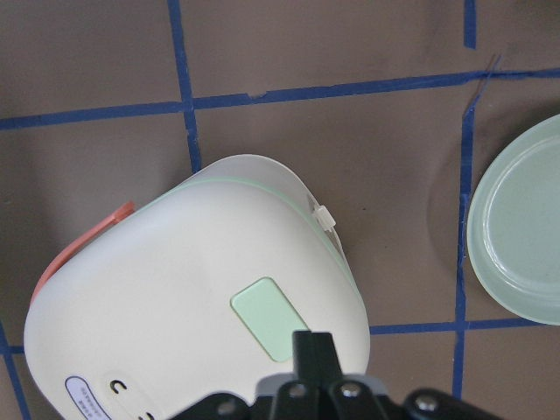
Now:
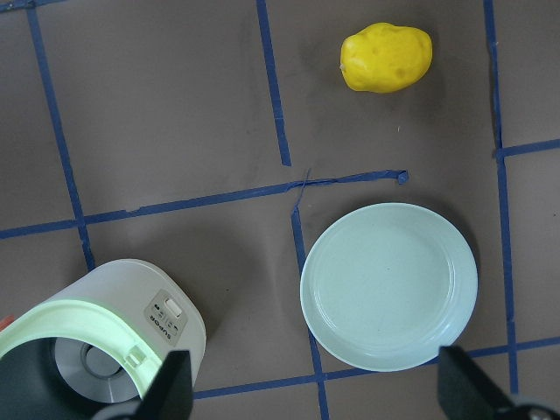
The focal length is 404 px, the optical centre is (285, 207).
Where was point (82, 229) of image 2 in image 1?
[189, 115]
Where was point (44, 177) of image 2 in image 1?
[146, 40]
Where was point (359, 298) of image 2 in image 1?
[533, 232]
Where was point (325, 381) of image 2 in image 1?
[467, 331]
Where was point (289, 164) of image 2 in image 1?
[473, 47]
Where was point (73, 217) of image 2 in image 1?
[178, 98]
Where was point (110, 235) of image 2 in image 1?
[225, 127]
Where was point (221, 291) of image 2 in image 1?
[357, 210]
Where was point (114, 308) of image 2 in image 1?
[289, 198]
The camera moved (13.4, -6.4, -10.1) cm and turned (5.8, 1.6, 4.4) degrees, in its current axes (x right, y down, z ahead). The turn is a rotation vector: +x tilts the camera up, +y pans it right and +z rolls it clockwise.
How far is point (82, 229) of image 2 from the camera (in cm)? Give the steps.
Match in image 1: (189, 115)
Lens distortion: small
Corrected for the turn = (189, 115) rotated by (-5.8, -1.6, -4.4) degrees = (174, 165)
Parallax in x = 174 - 82 = 92 px
Pixels from centre = 174 - 285 = -111 px
Depth = (focal length * move right - pixels from centre * move ahead) / parallax = (404 * 13.4 - (-111) * (-10.1)) / 92 = (5413.6 - 1121.1) / 92 = 4292.5 / 92 = 46.7 cm
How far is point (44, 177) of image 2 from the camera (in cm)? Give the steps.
Match in image 1: (146, 40)
Lens distortion: small
Corrected for the turn = (146, 40) rotated by (-5.8, -1.6, -4.4) degrees = (128, 96)
Parallax in x = 128 - 44 = 84 px
Pixels from centre = 128 - 285 = -157 px
Depth = (focal length * move right - pixels from centre * move ahead) / parallax = (404 * 13.4 - (-157) * (-10.1)) / 84 = (5413.6 - 1585.7) / 84 = 3827.9 / 84 = 45.6 cm
